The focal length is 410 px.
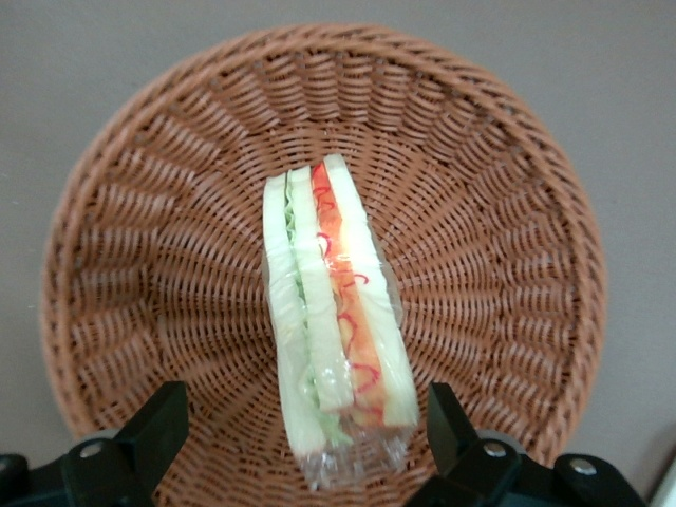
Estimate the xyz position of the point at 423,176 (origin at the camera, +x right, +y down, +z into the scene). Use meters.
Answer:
(0.050, -0.050, 0.251)

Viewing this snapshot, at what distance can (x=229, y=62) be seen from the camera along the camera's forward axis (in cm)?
20.1

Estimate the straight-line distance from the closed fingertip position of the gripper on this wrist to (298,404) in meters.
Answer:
0.014

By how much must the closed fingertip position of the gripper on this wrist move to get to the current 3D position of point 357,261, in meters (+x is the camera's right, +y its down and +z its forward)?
(0.019, -0.051, 0.017)

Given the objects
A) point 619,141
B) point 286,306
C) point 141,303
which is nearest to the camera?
point 286,306

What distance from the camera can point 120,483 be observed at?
8.9cm

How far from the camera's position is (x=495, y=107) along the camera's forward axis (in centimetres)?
20.7

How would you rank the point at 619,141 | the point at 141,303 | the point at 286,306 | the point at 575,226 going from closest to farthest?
the point at 286,306 → the point at 575,226 → the point at 141,303 → the point at 619,141

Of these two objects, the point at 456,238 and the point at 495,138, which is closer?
the point at 495,138

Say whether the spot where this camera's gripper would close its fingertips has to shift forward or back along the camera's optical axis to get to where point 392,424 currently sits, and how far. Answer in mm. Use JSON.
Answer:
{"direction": "back", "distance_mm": 18}

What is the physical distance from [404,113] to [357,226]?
0.085 meters

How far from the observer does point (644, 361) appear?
0.286 metres

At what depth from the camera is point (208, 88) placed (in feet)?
0.686

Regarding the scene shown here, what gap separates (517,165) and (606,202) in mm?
105

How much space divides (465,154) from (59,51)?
0.254 m

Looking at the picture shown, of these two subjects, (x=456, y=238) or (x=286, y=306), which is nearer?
(x=286, y=306)

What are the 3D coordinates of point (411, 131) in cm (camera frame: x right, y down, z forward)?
(4.2, -7.6, 24.4)

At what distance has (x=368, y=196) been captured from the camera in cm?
25.0

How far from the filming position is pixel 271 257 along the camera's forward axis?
19.0cm

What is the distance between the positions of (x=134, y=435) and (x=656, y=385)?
1.091 ft

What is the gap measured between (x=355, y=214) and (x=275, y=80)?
0.088 m

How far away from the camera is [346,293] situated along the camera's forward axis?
0.558ft

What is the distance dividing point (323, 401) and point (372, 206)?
0.445ft

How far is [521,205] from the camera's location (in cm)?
23.0

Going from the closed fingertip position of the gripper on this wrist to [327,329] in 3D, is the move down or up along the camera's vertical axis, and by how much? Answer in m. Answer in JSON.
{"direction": "up", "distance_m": 0.025}

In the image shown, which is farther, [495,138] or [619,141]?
[619,141]

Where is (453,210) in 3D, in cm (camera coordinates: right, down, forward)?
(7.0, -3.0, 25.3)
